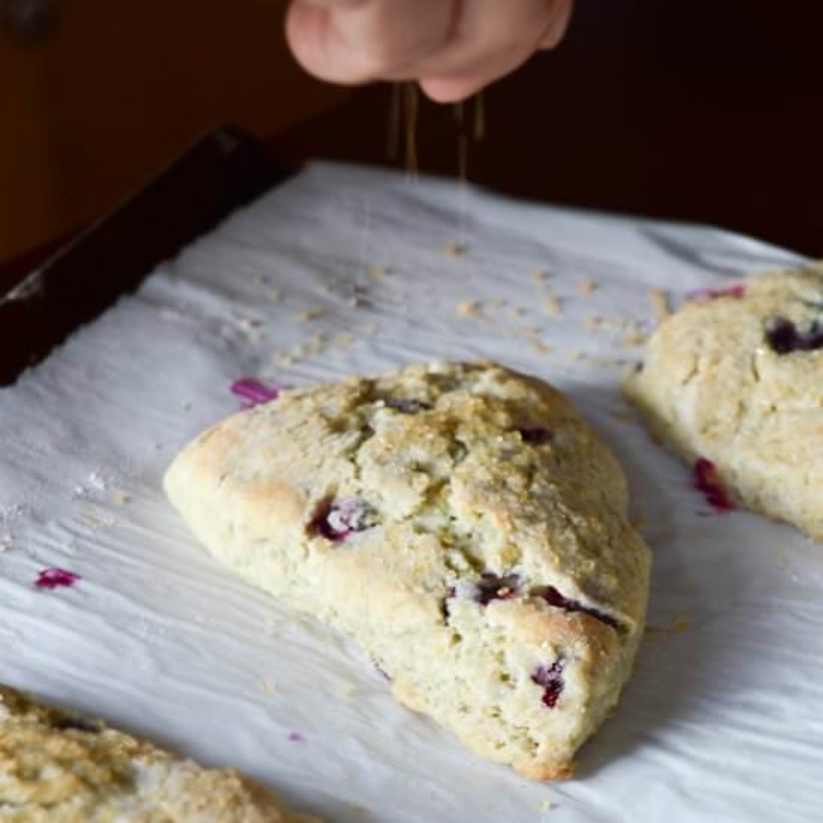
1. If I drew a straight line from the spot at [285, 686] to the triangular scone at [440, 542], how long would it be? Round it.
I'd say 4 centimeters.
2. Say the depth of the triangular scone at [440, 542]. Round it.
About 43 centimeters.
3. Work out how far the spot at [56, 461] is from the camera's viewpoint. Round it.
Looks like 48 centimeters.
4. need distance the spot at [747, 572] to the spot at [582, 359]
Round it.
It's about 9 centimeters.
